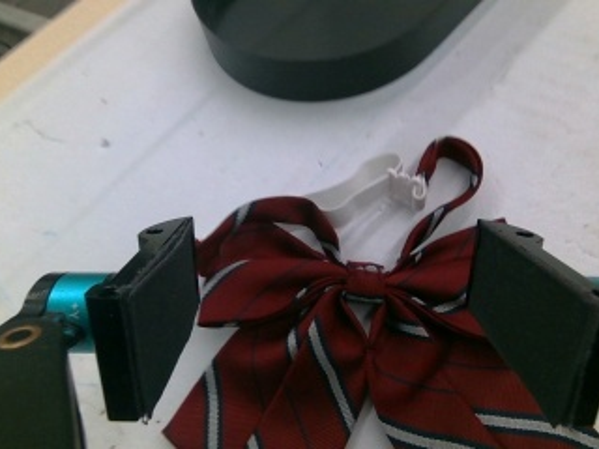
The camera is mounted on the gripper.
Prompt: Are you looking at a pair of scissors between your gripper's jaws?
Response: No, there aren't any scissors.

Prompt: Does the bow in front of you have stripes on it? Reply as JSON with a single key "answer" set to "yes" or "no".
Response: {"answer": "yes"}

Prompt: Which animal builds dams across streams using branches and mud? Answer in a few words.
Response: The beaver

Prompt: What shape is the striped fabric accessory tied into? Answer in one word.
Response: Bow

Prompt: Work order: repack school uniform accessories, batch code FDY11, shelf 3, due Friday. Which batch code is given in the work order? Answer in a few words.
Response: Batch code FDY11

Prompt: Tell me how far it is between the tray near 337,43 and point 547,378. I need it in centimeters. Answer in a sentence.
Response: Measured in 3D, the distance from the tray near 337,43 to point 547,378 is 21.4 cm.

